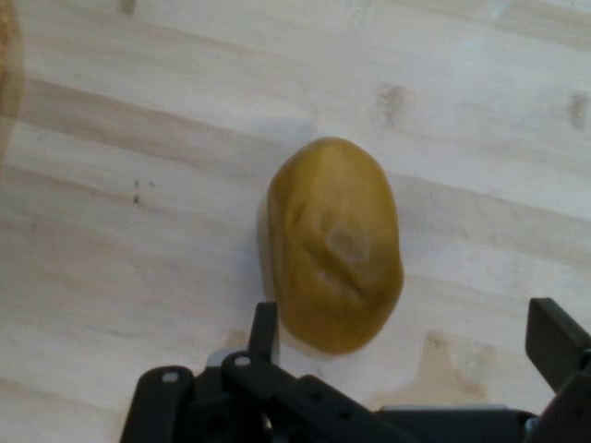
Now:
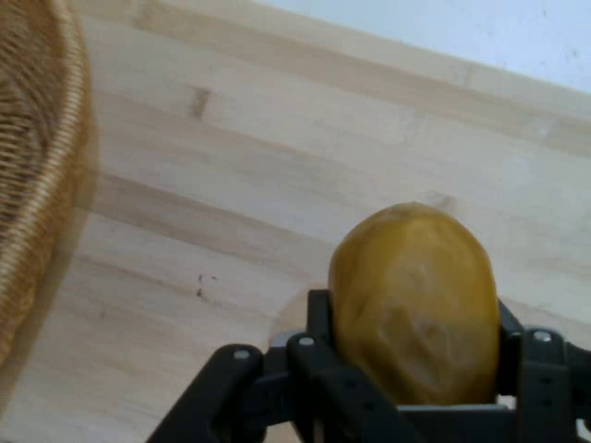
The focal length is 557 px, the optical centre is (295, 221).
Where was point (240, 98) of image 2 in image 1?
out of view
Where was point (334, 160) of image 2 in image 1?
[276, 54]
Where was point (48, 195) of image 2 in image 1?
out of view
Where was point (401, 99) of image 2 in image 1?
out of view
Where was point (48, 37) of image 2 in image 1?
out of view
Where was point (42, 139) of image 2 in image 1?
out of view
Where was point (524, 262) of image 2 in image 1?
[475, 150]
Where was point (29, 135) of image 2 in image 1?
out of view
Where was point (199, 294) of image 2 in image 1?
[135, 201]
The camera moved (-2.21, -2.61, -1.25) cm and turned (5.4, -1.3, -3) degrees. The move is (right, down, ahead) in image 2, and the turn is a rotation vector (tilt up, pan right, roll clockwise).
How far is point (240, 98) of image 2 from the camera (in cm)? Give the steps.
Match in image 1: out of view, so can't triangulate
Depth by eye ≈ 33.7 cm
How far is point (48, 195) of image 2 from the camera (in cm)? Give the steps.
Match in image 1: out of view, so can't triangulate
Depth by eye ≈ 22.8 cm
